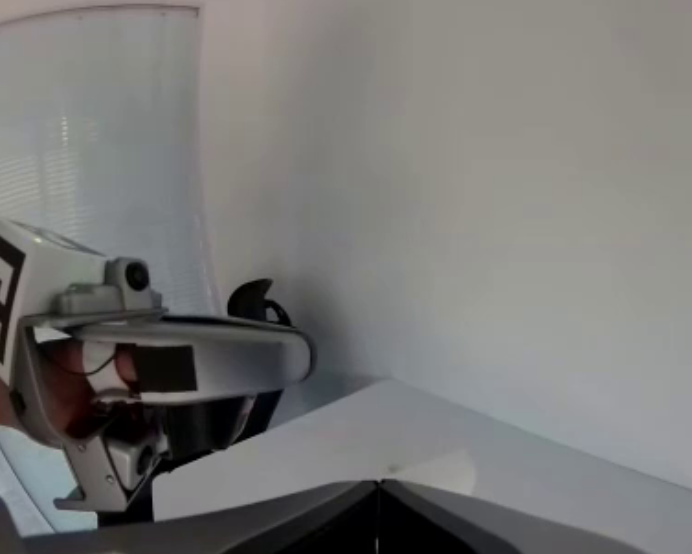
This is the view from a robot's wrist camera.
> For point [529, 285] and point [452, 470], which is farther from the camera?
Point [529, 285].
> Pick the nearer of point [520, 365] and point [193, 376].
Point [193, 376].
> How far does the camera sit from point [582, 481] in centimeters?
Approximately 25.9 centimeters.
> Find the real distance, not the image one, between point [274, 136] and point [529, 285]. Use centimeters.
Approximately 99.1 centimeters.
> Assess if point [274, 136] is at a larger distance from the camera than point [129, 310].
Yes.
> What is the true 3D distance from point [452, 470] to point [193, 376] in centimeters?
Approximately 43.4 centimeters.
